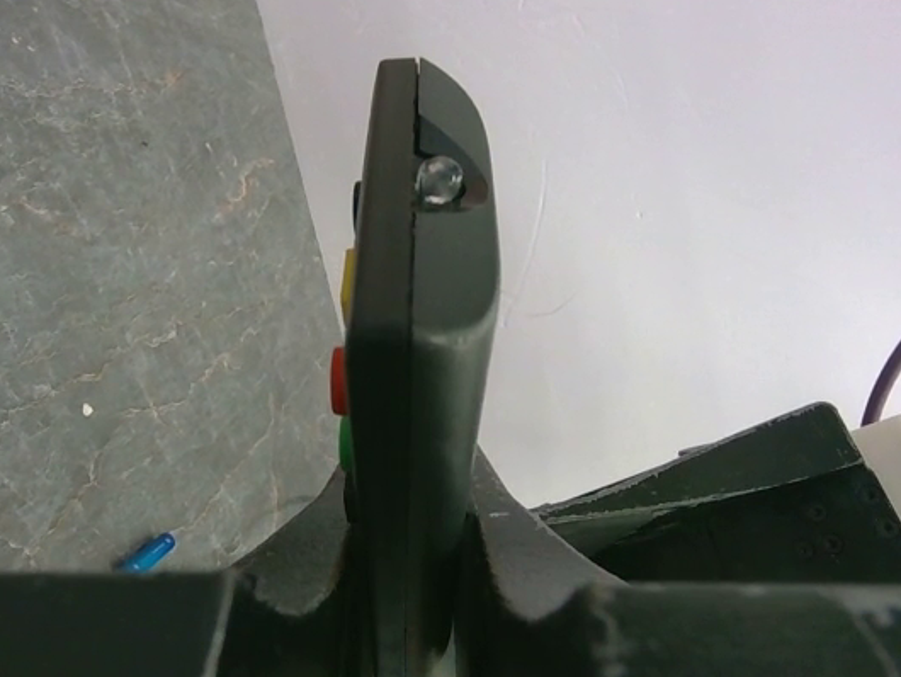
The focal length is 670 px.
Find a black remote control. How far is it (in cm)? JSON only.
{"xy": [415, 352], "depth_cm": 6.2}
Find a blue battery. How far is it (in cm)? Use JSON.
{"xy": [143, 553], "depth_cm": 34.1}
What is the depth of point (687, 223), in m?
0.745
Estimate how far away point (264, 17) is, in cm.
76.9
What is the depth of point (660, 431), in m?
0.790
